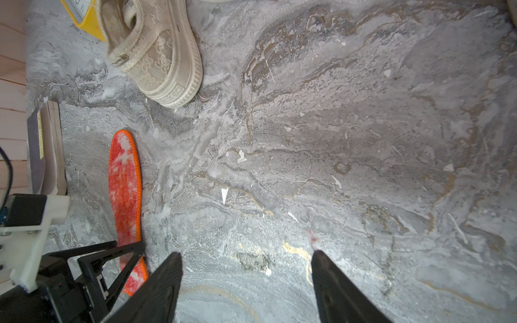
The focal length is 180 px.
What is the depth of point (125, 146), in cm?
28.3
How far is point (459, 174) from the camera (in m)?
0.142
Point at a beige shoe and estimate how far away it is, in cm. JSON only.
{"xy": [156, 50], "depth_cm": 18.6}
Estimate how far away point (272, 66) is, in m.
0.200
